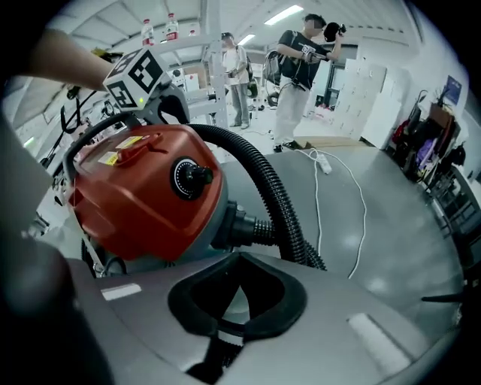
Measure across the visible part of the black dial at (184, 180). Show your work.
Real size ≈ 3.7 cm
Endpoints: (175, 193), (198, 165)
Size in pixels = sqrt((198 - 175)^2 + (193 - 165)^2) = 36 px
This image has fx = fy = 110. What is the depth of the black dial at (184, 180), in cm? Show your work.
Distance = focal length * real size / size in pixels = 110 * 3.7 / 36 = 11.3 cm
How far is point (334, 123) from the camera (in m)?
2.145
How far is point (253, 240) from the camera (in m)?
0.189
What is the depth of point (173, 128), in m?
0.127
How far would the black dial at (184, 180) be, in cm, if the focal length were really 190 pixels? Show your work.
Distance = focal length * real size / size in pixels = 190 * 3.7 / 36 = 19.5 cm
